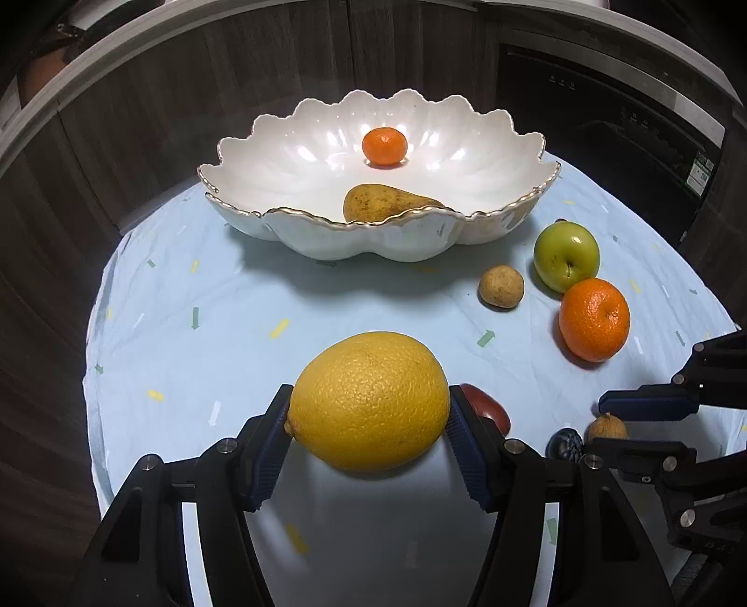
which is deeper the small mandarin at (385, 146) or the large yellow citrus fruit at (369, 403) The small mandarin is deeper.
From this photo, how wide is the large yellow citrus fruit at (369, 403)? Best guess: 51 millimeters.
